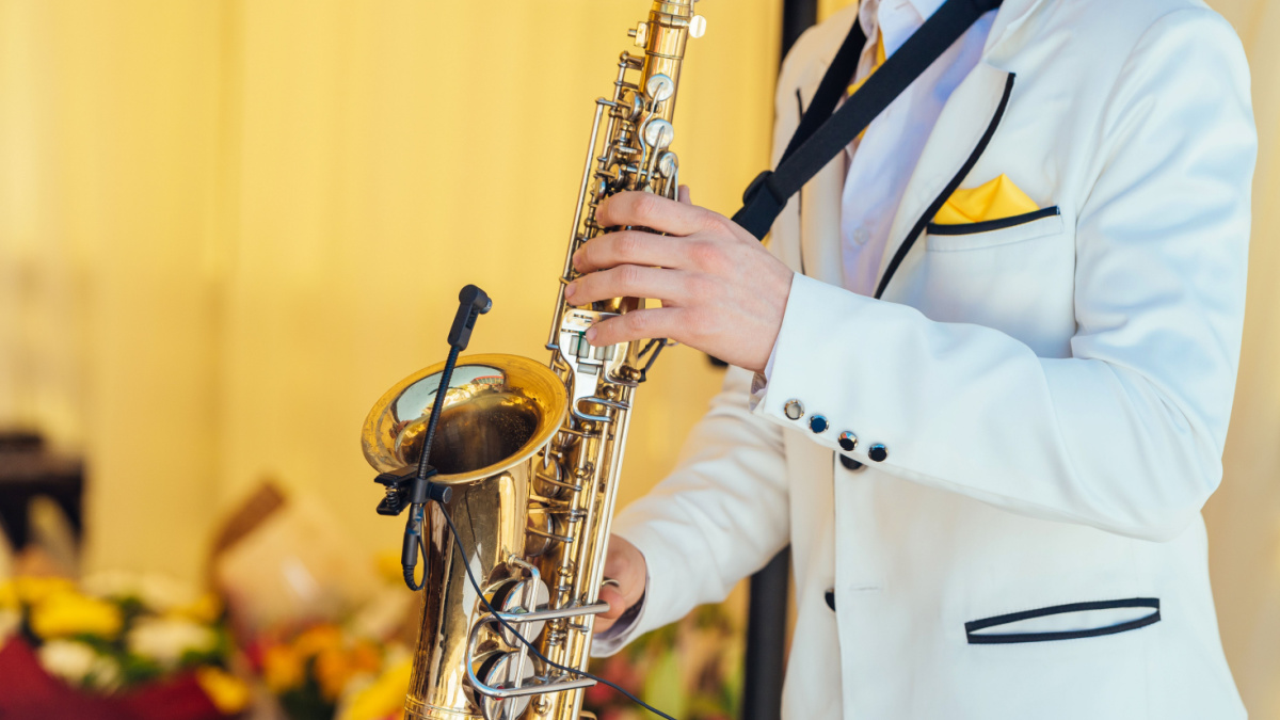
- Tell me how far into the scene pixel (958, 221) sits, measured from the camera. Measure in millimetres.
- 1116 millimetres
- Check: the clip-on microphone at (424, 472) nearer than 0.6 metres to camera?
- No
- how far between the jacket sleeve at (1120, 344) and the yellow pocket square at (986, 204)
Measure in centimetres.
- 16.5 centimetres
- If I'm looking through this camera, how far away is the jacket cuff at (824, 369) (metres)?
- 0.998 metres
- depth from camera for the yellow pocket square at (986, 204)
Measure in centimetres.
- 110.7 centimetres
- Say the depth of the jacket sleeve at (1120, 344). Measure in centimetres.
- 99.6 centimetres
